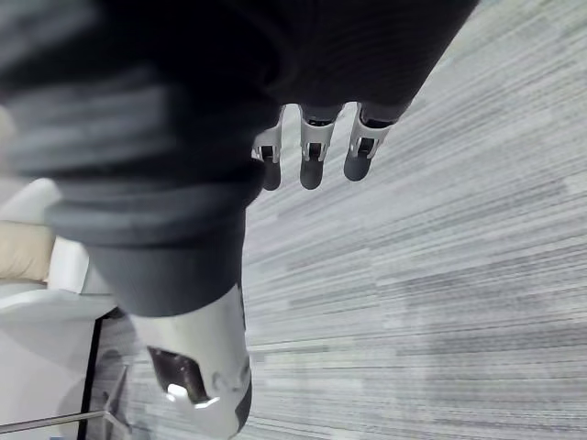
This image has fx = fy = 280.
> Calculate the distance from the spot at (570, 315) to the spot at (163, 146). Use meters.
The distance is about 0.604 m.
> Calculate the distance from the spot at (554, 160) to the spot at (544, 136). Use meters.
The distance is about 0.051 m.
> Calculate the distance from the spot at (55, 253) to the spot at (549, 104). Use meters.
The distance is about 2.053 m.
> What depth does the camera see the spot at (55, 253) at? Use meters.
Maybe 1.519 m.
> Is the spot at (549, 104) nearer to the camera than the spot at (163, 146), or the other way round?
The spot at (163, 146) is nearer.
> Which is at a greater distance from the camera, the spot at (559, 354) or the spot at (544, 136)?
The spot at (544, 136), I'd say.
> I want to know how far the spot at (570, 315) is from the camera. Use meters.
The depth is 0.411 m.
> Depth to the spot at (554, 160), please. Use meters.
Approximately 0.463 m.
